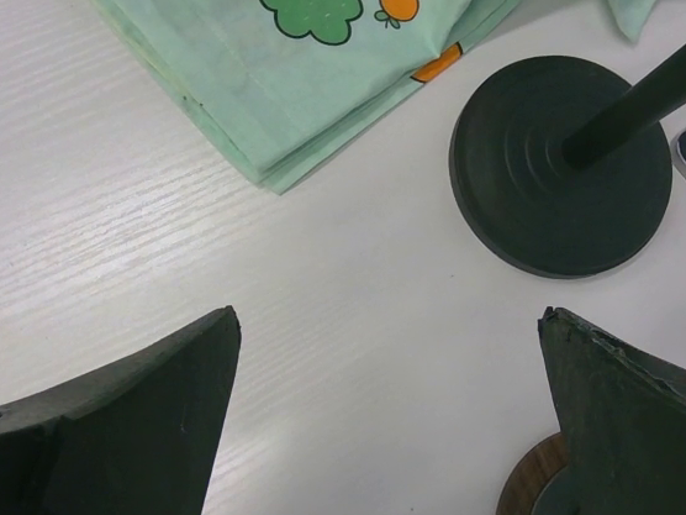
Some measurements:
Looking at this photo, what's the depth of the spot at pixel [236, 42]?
Close to 25.3 cm.
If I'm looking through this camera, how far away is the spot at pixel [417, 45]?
The depth is 26.1 cm.
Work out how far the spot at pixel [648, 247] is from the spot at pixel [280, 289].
Somewhere around 18.4 cm.
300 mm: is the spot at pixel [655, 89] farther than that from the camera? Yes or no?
No
